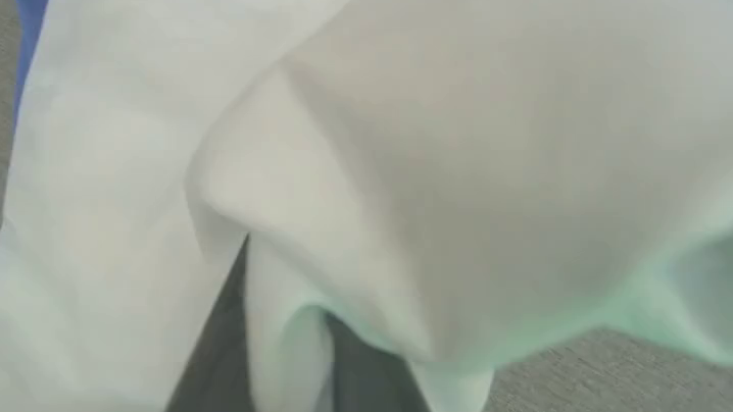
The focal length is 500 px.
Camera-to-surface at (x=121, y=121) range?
0.151 m
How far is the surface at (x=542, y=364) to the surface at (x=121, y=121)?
0.159 m
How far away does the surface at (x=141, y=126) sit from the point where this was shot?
0.152 m
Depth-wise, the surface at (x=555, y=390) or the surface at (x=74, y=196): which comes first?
the surface at (x=74, y=196)
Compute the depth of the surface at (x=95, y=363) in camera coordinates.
0.160 m
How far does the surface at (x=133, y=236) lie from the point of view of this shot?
0.155 m
